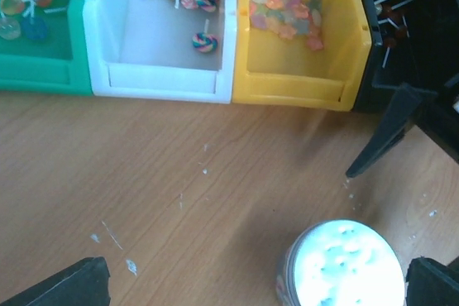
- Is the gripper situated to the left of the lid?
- Yes
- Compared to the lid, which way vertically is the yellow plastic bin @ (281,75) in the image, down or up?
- Up
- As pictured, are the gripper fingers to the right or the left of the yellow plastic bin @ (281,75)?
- Left
